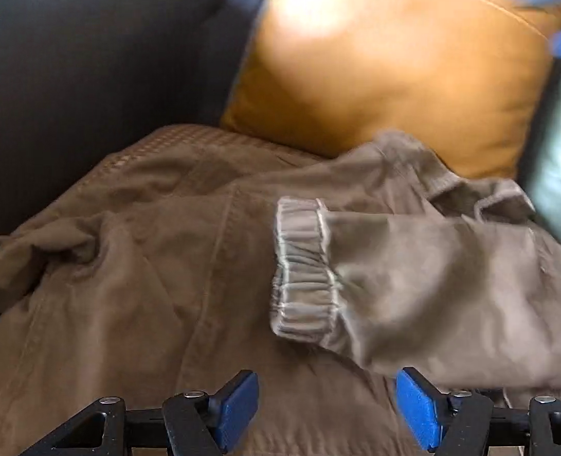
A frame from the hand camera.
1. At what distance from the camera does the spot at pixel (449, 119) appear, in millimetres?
404 millimetres.
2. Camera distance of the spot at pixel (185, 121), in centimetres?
51 centimetres.
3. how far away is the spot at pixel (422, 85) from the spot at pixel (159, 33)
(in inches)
12 inches.
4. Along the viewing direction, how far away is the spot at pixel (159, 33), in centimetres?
40 centimetres.
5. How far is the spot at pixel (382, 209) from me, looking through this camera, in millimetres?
338 millimetres.
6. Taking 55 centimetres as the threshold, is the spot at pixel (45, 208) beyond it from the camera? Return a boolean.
False
